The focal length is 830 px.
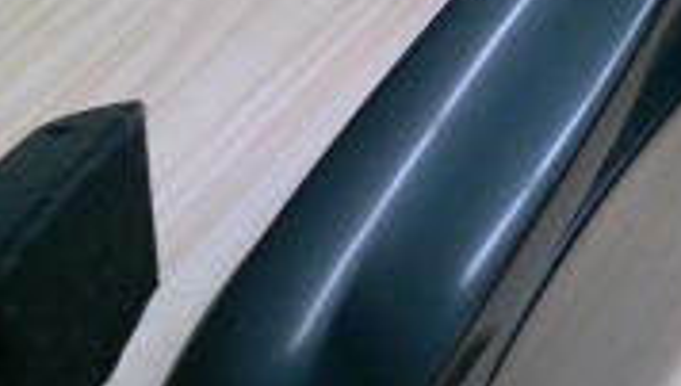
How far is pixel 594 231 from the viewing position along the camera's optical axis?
0.21m

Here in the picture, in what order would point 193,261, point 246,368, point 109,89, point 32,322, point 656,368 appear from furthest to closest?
point 109,89
point 193,261
point 656,368
point 246,368
point 32,322

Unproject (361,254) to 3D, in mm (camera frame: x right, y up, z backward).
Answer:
(3, -9, -125)

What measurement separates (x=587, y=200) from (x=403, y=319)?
9.8 cm

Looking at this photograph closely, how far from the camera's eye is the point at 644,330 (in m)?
0.20

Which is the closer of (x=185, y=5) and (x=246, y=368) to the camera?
(x=246, y=368)

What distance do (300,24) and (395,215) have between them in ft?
0.44

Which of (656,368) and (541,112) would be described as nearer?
(541,112)

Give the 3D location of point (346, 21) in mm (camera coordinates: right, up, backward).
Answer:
(2, 52, -249)

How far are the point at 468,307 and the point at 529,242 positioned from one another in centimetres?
1.5

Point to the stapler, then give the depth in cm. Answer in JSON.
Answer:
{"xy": [457, 250], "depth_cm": 12.5}

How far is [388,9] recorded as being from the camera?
25.0 cm

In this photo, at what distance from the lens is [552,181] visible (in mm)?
129

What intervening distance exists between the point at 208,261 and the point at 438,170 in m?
0.10

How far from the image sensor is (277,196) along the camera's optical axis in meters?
0.22

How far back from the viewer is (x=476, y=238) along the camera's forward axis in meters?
0.12

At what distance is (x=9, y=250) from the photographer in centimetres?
7.4

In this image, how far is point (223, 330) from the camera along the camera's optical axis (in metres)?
0.13
